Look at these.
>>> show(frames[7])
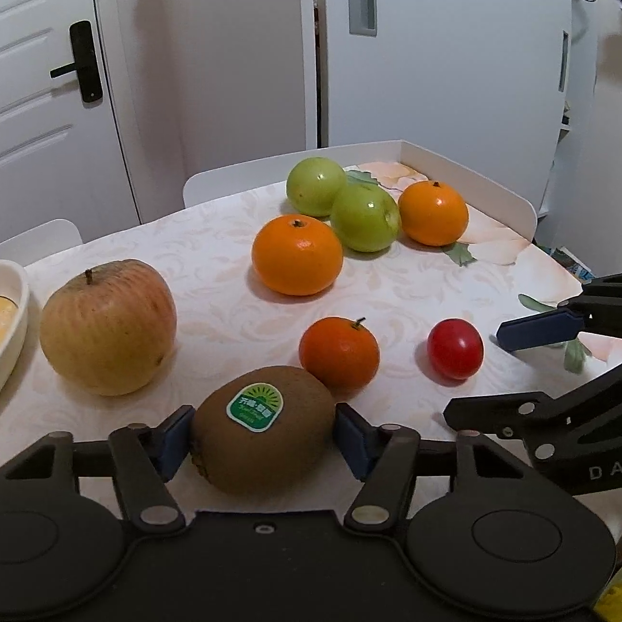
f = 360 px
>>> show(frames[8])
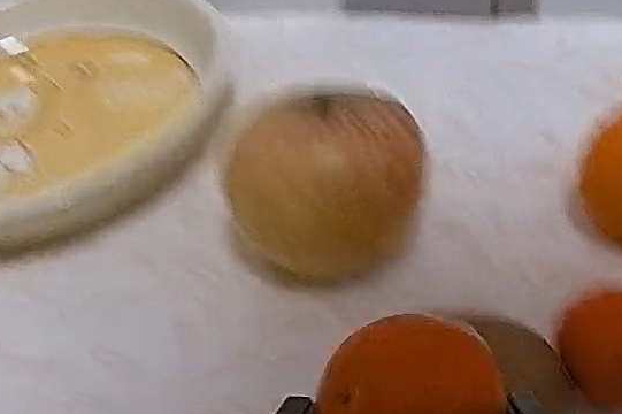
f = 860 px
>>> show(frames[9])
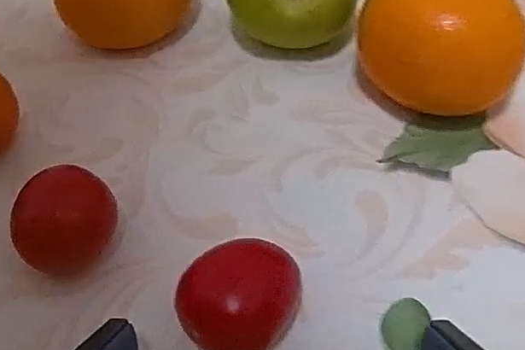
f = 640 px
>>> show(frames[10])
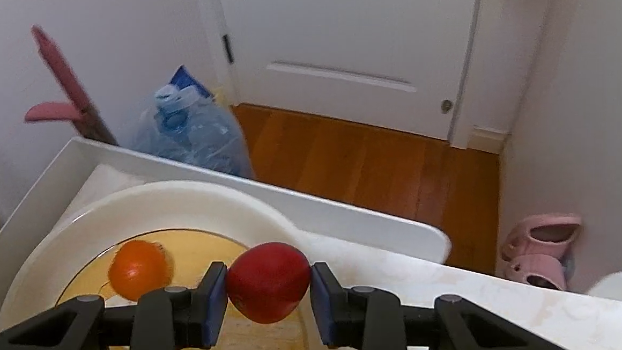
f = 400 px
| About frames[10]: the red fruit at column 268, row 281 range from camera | 13.0 centimetres |
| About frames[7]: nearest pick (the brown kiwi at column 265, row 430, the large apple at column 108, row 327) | The brown kiwi |
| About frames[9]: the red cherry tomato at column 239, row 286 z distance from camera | 16.0 centimetres |
